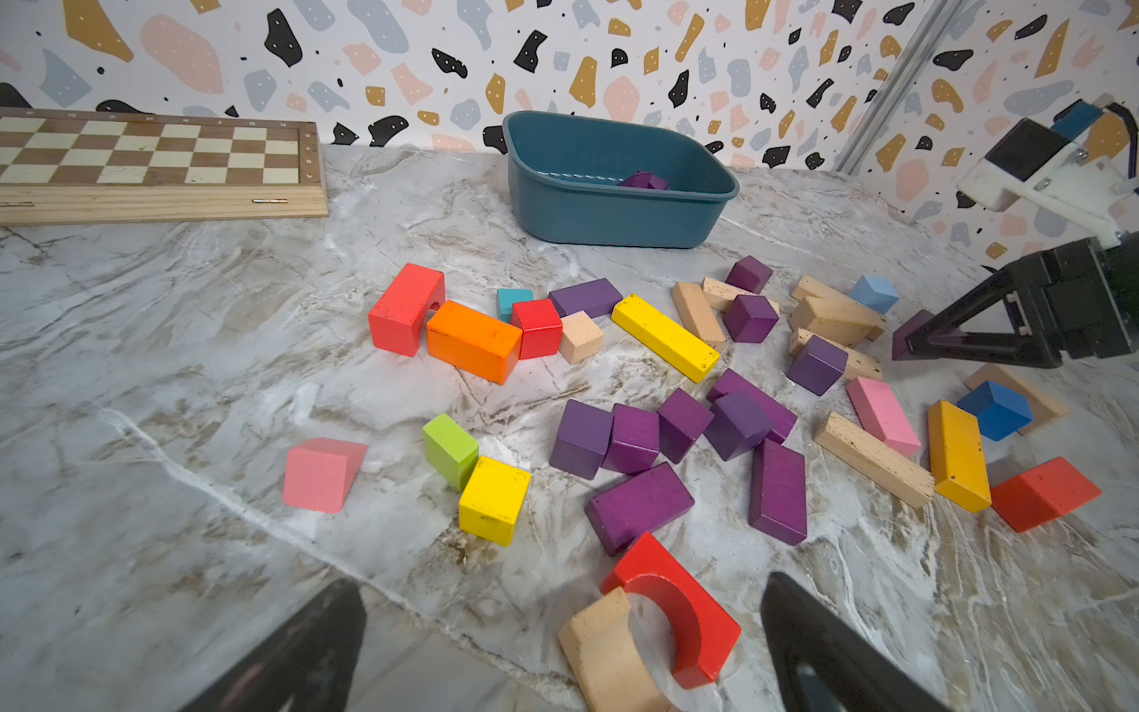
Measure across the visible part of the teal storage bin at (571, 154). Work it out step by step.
True span: about 21.8 cm
Edge pixels: (508, 172), (732, 197)
Span in the image = sqrt((732 - 508)^2 + (197 - 172)^2) = 225 px
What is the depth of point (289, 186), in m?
0.330
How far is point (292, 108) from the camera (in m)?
0.450
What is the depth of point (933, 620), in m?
0.229
